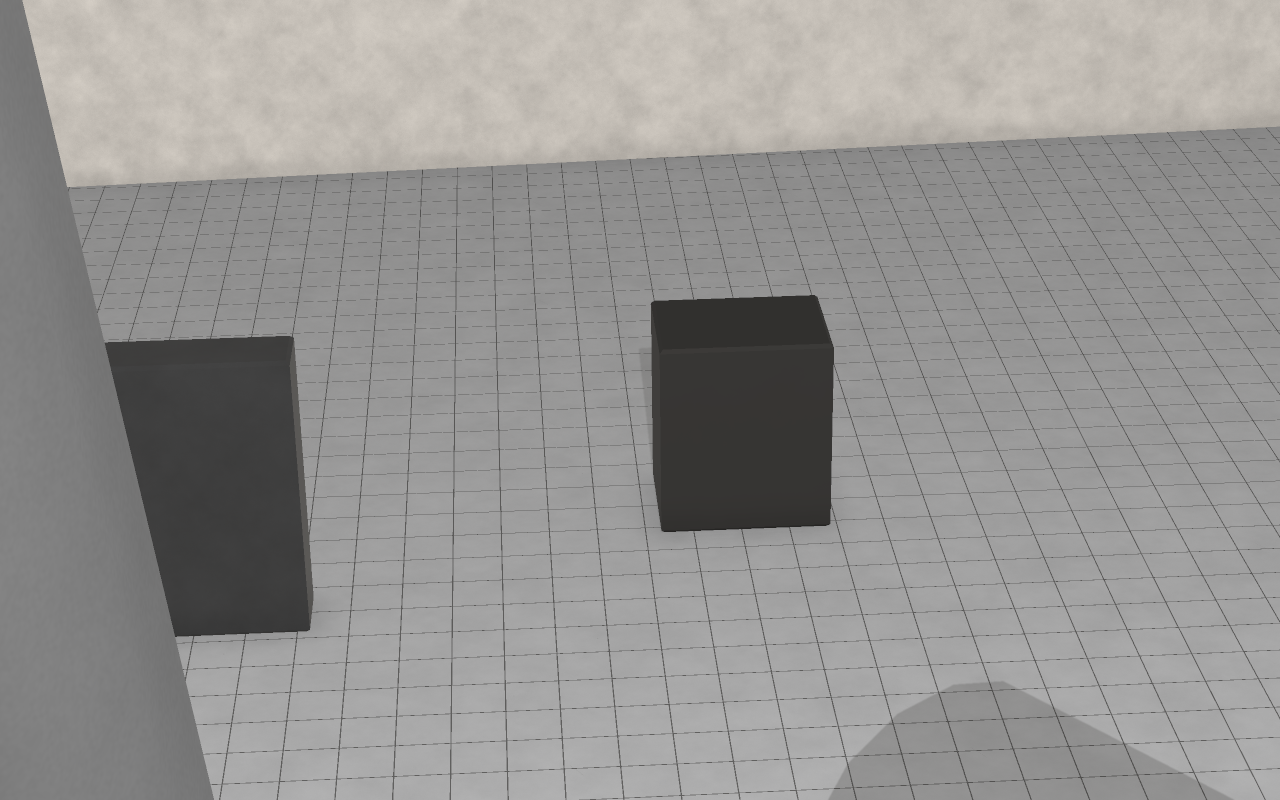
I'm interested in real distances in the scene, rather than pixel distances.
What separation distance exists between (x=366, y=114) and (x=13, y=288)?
3.773 meters

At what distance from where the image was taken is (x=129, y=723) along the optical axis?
267 mm

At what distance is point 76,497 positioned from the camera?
0.835 feet

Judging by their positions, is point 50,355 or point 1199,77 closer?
point 50,355

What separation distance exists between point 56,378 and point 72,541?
0.017m

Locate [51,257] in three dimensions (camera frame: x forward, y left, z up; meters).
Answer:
(0.250, 0.057, 0.014)

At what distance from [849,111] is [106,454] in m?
3.843

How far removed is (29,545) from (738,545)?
2632 mm

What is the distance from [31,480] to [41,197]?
0.027m

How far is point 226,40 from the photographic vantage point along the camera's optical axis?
3.898m

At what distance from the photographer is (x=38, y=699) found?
25.3 centimetres

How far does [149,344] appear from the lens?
261.8 cm

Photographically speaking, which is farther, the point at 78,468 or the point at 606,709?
the point at 606,709

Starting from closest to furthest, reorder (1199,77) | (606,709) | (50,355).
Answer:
1. (50,355)
2. (606,709)
3. (1199,77)

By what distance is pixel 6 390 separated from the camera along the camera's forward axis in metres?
0.243

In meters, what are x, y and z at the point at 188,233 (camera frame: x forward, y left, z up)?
(3.778, 0.667, 0.246)

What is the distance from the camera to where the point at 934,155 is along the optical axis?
4048mm

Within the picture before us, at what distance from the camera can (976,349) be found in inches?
132.15

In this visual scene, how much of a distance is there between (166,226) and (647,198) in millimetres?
722

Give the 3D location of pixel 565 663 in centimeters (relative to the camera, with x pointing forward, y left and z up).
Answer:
(264.2, 7.7, -27.2)

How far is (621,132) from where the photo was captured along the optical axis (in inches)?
158.69

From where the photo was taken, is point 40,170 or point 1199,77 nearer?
point 40,170

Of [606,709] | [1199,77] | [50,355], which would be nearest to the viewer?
[50,355]
